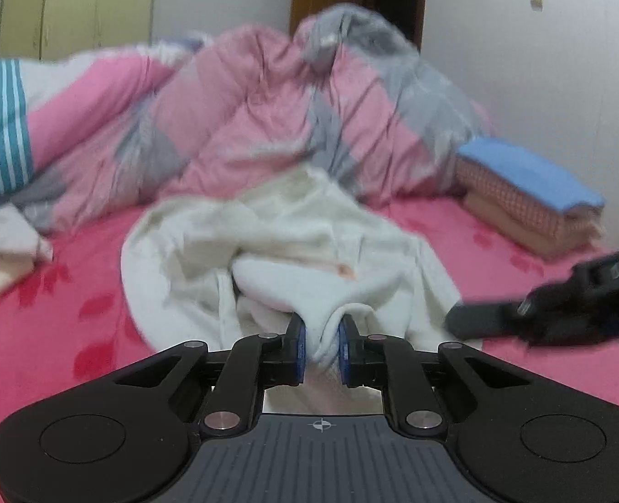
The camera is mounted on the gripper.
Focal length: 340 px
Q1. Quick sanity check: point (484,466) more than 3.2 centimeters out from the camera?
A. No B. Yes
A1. B

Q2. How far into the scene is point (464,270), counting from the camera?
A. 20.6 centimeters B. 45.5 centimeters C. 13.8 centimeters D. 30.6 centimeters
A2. B

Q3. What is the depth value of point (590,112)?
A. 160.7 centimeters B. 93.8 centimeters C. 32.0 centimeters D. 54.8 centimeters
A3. B

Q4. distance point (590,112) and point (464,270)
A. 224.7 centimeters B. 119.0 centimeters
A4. B

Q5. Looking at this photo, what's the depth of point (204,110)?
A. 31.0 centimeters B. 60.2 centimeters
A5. B

